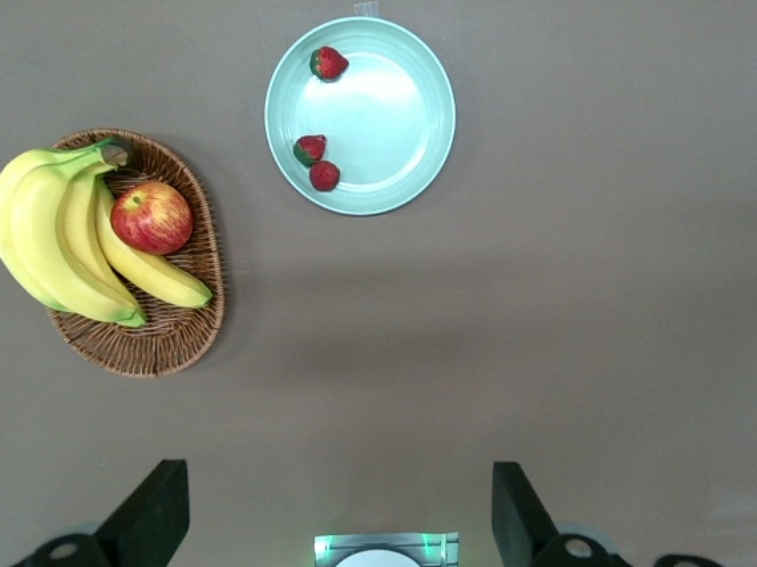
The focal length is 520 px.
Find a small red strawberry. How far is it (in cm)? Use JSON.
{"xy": [327, 63], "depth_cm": 51.3}
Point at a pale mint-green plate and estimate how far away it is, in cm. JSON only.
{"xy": [387, 118], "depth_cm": 55.0}
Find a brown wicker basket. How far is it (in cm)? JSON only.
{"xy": [177, 335], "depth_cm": 60.1}
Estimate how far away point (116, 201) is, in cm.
55.6
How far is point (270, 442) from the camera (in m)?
0.653
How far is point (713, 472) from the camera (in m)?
0.666
